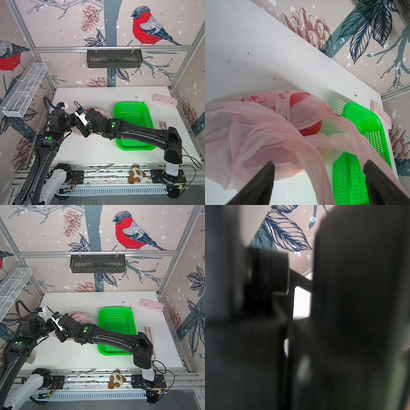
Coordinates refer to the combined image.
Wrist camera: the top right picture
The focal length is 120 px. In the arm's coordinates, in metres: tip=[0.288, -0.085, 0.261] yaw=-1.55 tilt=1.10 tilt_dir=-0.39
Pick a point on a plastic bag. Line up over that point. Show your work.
Plastic bag: at (226, 132)
Going straight down, the gripper lands at: (250, 167)
Offset right in the image ≈ -0.065 m
Offset up in the image ≈ 0.055 m
Image right, in the arm's axes = (cos(yaw), sin(yaw)) = (cos(-1.55), sin(-1.55)) = (0.021, -1.000)
Image up, in the arm's axes = (-sin(yaw), cos(yaw)) = (1.000, 0.021)
Move = offset right × image right + offset up × image up = -0.065 × (0.021, -1.000) + 0.055 × (1.000, 0.021) = (0.054, 0.066) m
Goal = tip + move = (0.288, -0.085) + (0.054, 0.066) = (0.342, -0.019) m
Length of the move = √(0.054² + 0.066²) = 0.085 m
Lined up before the move (within 0.02 m)? 0.085 ≥ 0.02, so no
